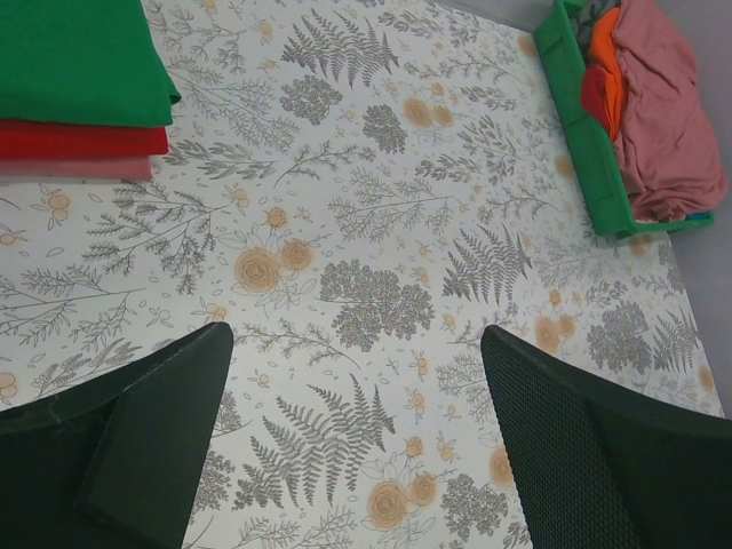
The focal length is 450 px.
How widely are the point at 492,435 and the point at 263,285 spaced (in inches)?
11.32

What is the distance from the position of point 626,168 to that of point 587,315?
20.8 centimetres

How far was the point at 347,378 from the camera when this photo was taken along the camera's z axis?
1.342ft

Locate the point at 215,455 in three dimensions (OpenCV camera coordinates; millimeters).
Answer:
(-108, 135, 341)

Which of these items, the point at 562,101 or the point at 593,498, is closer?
the point at 593,498

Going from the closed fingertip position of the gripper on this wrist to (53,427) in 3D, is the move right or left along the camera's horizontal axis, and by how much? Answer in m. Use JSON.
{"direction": "left", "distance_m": 0.043}

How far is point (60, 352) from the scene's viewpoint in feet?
1.016

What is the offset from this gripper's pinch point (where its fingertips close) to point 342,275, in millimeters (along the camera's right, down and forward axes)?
(-13, -22, 284)

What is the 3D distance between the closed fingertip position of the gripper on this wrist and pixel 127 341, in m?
0.250

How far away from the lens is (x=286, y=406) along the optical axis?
376 millimetres

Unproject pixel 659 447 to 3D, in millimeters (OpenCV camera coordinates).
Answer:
(41, 23, 60)

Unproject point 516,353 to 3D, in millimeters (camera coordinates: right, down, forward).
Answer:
(41, 20, 116)

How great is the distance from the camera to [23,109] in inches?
10.78

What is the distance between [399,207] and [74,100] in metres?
0.307

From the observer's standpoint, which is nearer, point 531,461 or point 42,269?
point 531,461

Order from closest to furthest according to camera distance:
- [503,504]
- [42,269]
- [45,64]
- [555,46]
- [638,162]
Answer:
[45,64], [42,269], [503,504], [638,162], [555,46]

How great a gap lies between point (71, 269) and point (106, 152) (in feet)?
0.293

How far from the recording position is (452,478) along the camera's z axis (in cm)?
43.6

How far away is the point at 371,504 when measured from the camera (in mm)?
391

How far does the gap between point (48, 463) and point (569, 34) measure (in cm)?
77.6

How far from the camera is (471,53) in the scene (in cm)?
61.8

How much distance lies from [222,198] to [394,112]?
0.780 feet

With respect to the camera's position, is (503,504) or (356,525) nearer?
(356,525)

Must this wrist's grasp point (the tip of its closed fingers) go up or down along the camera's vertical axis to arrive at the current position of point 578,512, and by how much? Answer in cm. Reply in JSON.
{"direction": "down", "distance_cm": 2.6}

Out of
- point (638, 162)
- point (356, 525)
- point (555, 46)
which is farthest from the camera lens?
point (555, 46)

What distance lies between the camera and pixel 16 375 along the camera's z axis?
295mm

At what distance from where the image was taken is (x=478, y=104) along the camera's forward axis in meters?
0.598
